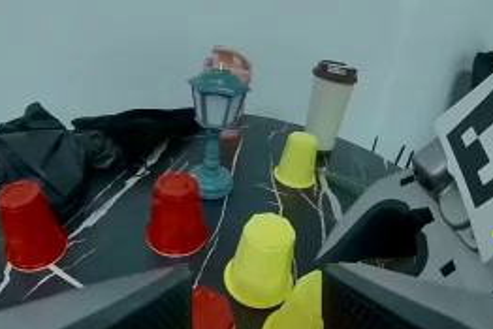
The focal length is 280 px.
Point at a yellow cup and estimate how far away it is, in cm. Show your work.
Pixel: (258, 281)
Edge pixels: (232, 259), (291, 262)
Size in pixels = √((291 - 232)² + (262 - 259)²) = 59 px
True size ≈ 5.6 cm
Distance from the camera = focal length · true size / size in pixels = 280 · 5.6 / 59 = 26.6 cm
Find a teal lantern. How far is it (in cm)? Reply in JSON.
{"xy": [217, 91], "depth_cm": 34.6}
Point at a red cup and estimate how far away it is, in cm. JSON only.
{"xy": [36, 241], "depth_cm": 24.3}
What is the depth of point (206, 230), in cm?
34.0
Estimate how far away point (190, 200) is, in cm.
29.9
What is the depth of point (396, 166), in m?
0.589
